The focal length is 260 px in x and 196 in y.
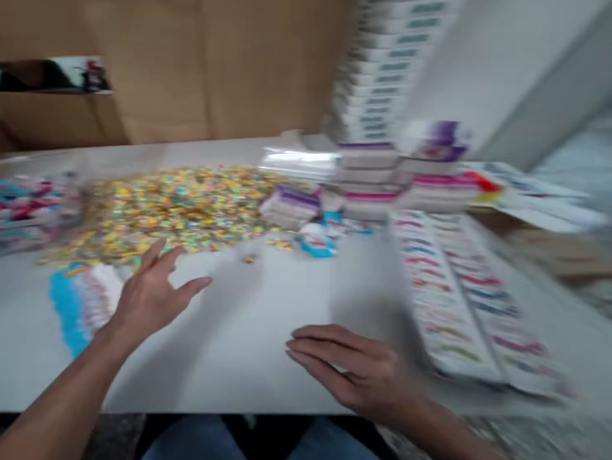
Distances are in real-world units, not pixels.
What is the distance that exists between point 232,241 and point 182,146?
0.548m

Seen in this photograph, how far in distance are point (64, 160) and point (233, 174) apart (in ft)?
1.795

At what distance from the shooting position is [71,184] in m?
0.565

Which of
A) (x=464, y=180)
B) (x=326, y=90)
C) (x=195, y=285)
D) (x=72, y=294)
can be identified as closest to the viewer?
(x=195, y=285)

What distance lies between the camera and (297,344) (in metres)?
0.300

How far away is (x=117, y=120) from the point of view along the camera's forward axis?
97.5 cm

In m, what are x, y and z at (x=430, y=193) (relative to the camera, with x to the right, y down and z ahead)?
(0.233, -0.099, 0.650)

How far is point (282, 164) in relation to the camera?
837 millimetres

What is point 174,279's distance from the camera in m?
0.453

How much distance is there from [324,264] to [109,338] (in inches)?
15.80

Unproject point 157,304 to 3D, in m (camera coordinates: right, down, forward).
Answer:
(-0.166, 0.115, 0.267)

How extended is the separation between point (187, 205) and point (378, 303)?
0.422 metres

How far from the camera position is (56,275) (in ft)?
1.251

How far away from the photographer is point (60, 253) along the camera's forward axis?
0.442 m

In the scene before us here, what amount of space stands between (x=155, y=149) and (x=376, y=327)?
862 millimetres

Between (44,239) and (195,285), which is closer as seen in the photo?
(195,285)

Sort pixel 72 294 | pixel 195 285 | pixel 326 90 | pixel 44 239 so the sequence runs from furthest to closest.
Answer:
pixel 326 90 > pixel 44 239 > pixel 72 294 > pixel 195 285

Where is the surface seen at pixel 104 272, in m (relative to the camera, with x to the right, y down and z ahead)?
(-0.375, 0.111, 0.413)

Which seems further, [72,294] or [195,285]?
[72,294]

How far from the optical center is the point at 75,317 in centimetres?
33.5

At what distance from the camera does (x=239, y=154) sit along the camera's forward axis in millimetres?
872

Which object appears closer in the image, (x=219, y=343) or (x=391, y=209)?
(x=219, y=343)

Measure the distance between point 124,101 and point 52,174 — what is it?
61.2 centimetres
